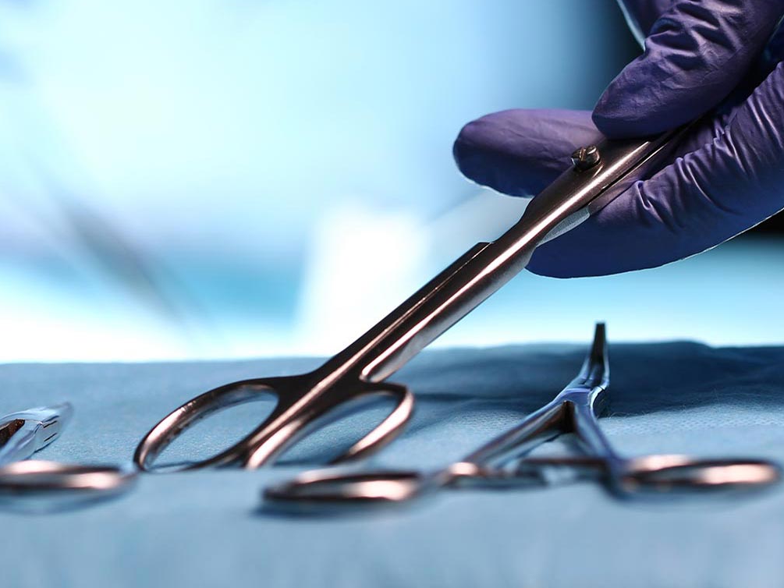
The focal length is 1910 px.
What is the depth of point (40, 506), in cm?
28.9
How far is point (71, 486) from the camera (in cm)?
28.6
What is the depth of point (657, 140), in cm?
39.6
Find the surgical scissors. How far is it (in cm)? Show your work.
Location: (406, 324)
Opposite edges: (136, 466), (679, 133)
Size in pixels = sqrt((679 - 136)**2 + (466 - 133)**2) = 637 px
Physical size ~ 11.5 cm
Distance = focal length * physical size / size in pixels = 1910 * 11.5 / 637 = 34.5 cm
